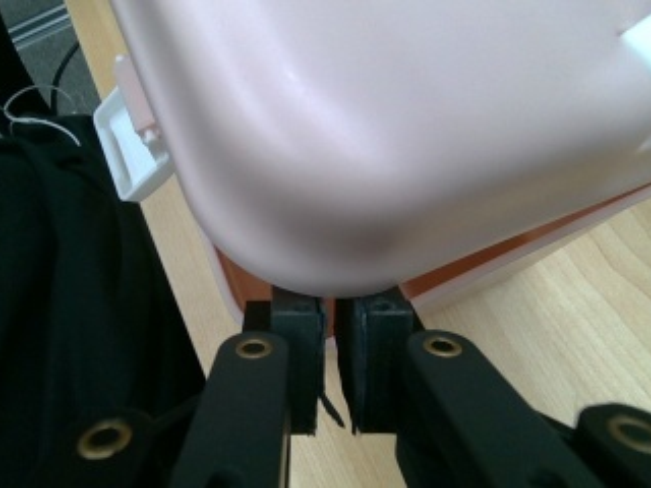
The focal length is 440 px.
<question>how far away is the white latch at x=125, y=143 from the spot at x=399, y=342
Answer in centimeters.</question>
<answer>15.3 centimetres</answer>
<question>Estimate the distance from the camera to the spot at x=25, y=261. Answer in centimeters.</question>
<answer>22.8 centimetres</answer>
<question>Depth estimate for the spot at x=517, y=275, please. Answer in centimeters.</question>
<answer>25.5 centimetres</answer>
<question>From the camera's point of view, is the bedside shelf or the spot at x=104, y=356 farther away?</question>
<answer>not in frame</answer>
